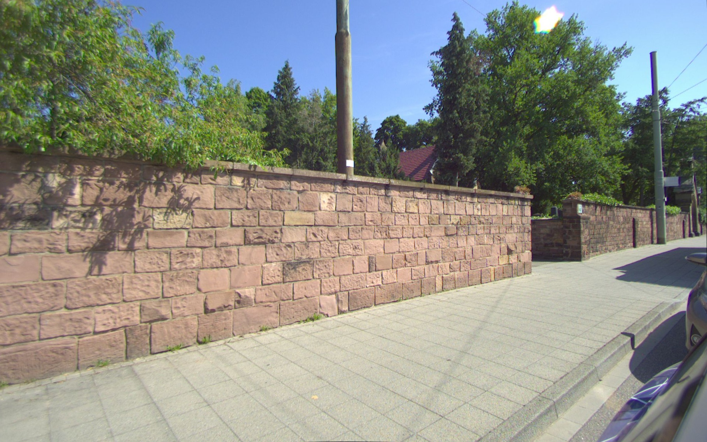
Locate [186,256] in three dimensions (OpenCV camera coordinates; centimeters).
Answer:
(-173, 40, 389)

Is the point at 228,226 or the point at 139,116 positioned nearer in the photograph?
the point at 139,116

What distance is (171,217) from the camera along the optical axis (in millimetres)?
3781

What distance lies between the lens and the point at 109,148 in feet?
11.2

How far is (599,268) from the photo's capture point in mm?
10409

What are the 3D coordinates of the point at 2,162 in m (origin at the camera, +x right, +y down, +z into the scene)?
(-2.78, -0.42, 2.93)

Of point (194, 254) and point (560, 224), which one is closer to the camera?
point (194, 254)

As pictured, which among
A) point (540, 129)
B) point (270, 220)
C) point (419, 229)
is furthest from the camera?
point (540, 129)

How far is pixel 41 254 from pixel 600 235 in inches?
646

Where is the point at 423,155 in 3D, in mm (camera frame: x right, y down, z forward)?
(10348, -8103, 50715)

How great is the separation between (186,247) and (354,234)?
237 centimetres

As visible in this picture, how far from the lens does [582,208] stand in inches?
501

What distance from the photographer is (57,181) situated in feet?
10.5

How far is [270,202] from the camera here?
452 centimetres

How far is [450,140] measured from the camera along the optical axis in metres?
18.4

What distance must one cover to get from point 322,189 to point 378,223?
1.18 meters

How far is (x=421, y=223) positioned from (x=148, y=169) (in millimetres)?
4362

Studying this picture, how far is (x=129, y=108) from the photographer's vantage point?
374cm

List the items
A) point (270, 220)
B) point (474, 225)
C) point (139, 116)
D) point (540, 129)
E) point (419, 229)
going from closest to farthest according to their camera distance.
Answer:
point (139, 116) < point (270, 220) < point (419, 229) < point (474, 225) < point (540, 129)

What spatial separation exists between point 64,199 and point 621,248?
62.8ft

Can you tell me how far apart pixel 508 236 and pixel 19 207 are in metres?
8.55

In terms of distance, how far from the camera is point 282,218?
464cm

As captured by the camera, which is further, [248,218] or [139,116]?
[248,218]
